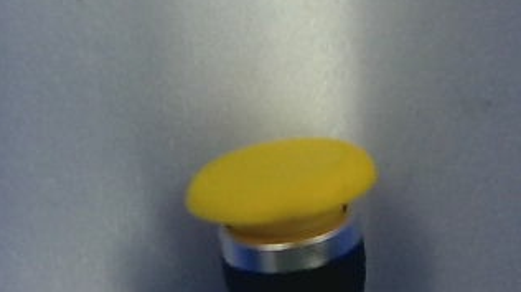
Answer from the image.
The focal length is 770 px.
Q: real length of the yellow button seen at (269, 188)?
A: 4.2 centimeters.
